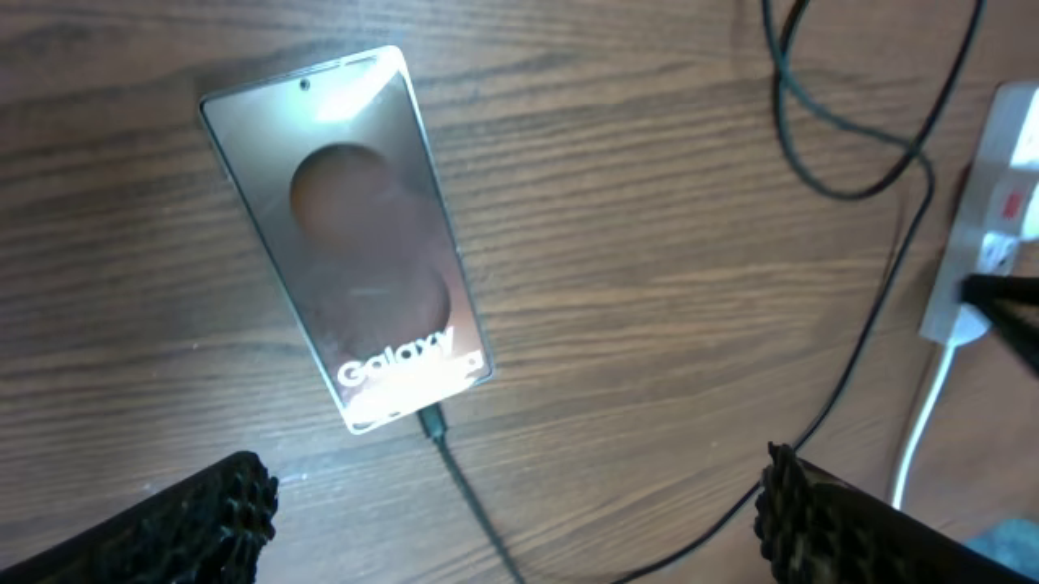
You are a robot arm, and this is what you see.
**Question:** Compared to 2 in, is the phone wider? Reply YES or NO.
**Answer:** YES.

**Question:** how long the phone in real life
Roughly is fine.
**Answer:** 6 in.

